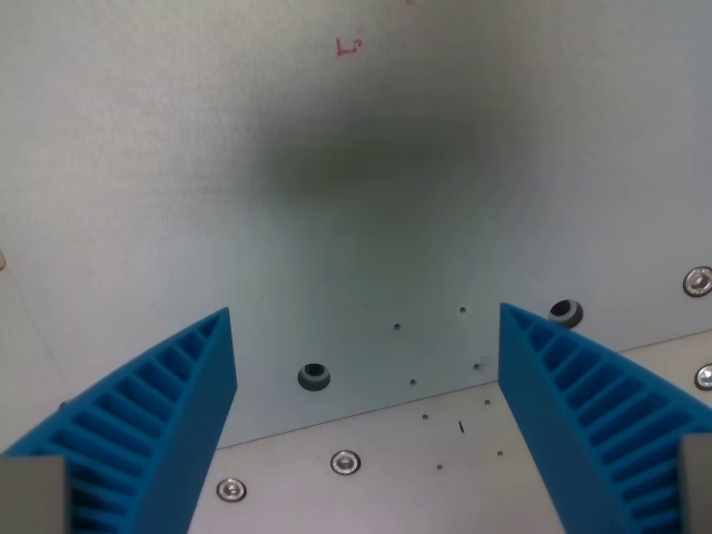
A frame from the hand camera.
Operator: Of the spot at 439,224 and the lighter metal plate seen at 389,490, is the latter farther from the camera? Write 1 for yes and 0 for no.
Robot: 1
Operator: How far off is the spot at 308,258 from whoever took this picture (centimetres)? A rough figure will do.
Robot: 34
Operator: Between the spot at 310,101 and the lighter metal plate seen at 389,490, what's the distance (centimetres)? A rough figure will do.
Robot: 24
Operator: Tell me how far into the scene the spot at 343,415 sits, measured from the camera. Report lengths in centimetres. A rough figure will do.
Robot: 39
